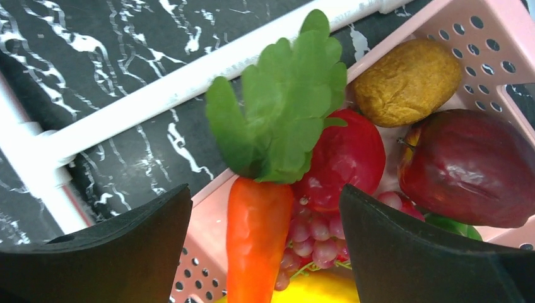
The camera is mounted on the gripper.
Where does the red fruit at 347,158 sit, left or right, with respect to the gripper?
Answer:
Right.
Would moving the gripper 14 cm in its pointing direction leave it still before the base bar at 190,76? (Y/N)
Answer:
N.
How much do the fingers need to go left or right to get in line with the dark red apple at 466,167 (centimetres)?
Answer:
11.8 cm right.
Determine the left-right offset of the orange carrot at 258,234 from the fingertips. I need it in centimetres.
Answer:
0.4 cm left.
Could you work out how far sideways the hand needs to shift to line up with the base bar at 190,76 (centimetres)?
Answer:
5.7 cm left.
